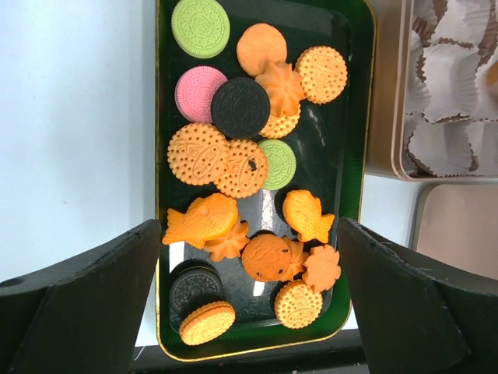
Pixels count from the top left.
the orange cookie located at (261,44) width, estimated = 0.043 metres
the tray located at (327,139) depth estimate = 0.284 metres
